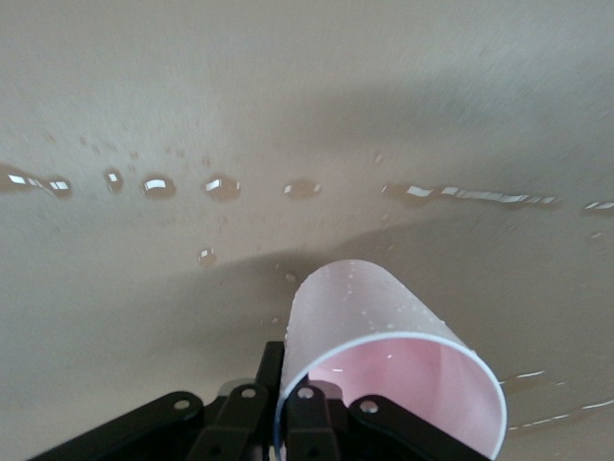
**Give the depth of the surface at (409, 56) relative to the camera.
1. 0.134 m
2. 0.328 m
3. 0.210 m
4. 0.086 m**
3. 0.210 m

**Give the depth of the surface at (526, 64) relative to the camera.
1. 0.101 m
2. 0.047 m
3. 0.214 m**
3. 0.214 m

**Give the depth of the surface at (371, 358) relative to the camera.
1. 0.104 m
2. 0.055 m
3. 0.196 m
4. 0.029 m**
3. 0.196 m

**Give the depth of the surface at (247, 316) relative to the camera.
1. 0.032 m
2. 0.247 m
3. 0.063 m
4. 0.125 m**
2. 0.247 m

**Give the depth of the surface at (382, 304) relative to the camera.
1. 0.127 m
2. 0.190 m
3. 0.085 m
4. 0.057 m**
1. 0.127 m

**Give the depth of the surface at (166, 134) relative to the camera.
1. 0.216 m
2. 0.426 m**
1. 0.216 m

